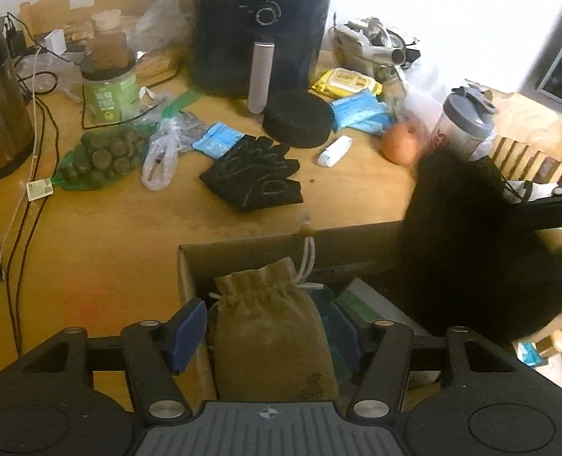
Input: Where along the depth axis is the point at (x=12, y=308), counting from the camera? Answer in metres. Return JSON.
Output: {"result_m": 0.338}
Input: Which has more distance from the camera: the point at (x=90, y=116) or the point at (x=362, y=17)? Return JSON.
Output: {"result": "point at (x=362, y=17)"}
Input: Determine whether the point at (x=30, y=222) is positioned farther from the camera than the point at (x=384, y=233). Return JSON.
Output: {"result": true}
